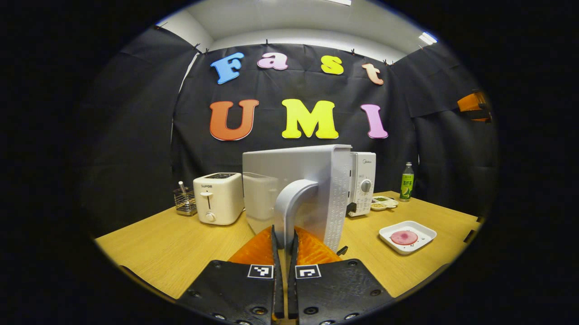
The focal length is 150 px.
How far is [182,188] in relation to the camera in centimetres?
38.5

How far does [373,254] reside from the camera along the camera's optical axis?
19.6cm

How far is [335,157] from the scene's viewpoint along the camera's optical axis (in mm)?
112

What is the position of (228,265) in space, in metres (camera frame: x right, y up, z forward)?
(-0.035, -0.067, 0.061)

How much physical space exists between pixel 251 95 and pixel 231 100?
12.3 centimetres

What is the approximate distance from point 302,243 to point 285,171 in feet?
0.296

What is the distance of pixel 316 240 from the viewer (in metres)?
0.103

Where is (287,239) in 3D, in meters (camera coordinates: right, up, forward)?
(0.000, -0.069, 0.105)

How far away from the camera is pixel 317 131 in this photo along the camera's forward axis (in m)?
0.776

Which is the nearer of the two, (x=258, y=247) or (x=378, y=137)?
(x=258, y=247)

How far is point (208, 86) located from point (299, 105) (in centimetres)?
61.6

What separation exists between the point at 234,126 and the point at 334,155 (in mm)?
762

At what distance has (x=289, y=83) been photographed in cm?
76.8

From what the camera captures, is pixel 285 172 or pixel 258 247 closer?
pixel 258 247

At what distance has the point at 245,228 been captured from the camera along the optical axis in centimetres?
36.3

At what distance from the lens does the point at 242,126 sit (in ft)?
2.472

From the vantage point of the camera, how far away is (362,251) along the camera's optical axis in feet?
0.704

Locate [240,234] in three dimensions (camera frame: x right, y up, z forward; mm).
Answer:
(-123, -206, 324)

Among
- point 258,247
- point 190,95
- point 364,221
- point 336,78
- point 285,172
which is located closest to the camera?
point 258,247

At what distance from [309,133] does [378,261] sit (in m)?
0.733

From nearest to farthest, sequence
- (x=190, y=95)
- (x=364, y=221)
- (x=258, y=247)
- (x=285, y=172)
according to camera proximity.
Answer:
(x=258, y=247), (x=285, y=172), (x=364, y=221), (x=190, y=95)

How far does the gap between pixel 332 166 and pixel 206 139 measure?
804 mm

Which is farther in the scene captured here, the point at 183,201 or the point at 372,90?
the point at 372,90
